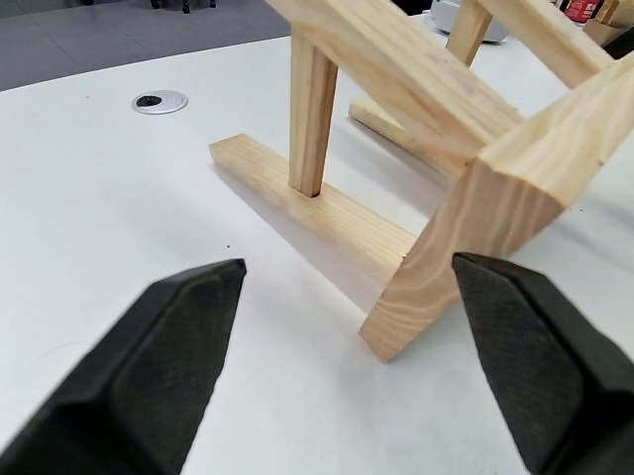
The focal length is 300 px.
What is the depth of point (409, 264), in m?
0.124
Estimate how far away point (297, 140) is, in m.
0.220
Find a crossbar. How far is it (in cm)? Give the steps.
Position in the image: (312, 120)
Opposite edges: (290, 109), (332, 110)
Size in the image = sqrt((332 - 290)^2 + (110 - 109)^2) = 42 px
Real size: about 2.9 cm
Distance = focal length * real size / size in the image = 300 * 2.9 / 42 = 20.7 cm
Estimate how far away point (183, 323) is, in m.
0.065
